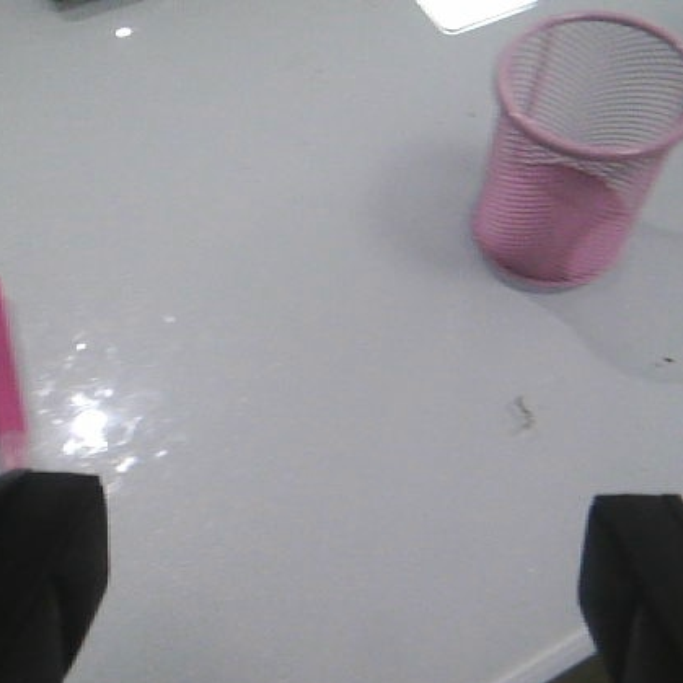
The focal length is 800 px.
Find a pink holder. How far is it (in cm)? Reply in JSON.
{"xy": [600, 88], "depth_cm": 38.8}
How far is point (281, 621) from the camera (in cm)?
33.0
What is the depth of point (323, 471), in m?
0.362
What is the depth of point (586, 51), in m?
0.376
